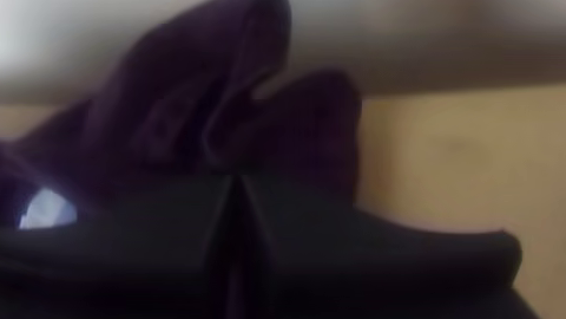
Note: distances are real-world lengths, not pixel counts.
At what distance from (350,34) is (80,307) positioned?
0.367 metres

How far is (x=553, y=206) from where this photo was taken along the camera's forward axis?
212mm

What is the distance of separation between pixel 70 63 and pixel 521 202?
0.511m

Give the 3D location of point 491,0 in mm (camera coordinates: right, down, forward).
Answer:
(191, -130, 308)

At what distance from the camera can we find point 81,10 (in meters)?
0.370

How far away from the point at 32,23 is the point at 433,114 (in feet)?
1.449

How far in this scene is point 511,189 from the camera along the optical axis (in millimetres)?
225

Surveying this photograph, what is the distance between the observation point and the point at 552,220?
209 millimetres

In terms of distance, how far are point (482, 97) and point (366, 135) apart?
0.287 feet

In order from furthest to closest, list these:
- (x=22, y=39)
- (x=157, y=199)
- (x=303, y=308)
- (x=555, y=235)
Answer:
(x=22, y=39) → (x=555, y=235) → (x=157, y=199) → (x=303, y=308)

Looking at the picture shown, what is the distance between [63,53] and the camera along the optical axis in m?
0.447

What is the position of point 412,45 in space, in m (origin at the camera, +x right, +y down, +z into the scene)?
(0.130, -0.107, 0.375)

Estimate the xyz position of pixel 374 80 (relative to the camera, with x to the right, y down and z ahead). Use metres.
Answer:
(0.101, -0.083, 0.432)

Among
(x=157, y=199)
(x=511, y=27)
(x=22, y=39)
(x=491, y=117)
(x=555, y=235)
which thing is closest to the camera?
(x=157, y=199)

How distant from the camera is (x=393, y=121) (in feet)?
0.861

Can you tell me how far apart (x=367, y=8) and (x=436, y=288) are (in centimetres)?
33.3

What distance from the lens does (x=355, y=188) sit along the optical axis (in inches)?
9.57

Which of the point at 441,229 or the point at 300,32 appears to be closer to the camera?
the point at 441,229

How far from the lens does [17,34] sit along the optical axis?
42.0 cm

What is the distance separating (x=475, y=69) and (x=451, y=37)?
0.062 m

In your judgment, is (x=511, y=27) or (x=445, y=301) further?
(x=511, y=27)

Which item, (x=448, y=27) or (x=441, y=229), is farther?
(x=448, y=27)

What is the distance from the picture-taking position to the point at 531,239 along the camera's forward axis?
0.686 ft
